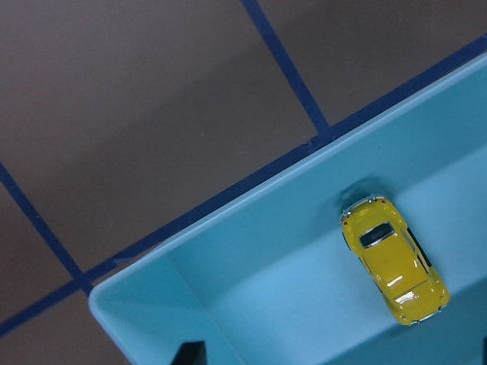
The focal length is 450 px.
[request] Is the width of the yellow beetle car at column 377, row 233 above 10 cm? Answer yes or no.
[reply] no
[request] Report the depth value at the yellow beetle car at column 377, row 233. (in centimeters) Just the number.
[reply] 32.7
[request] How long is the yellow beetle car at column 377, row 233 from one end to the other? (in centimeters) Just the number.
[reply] 10.5
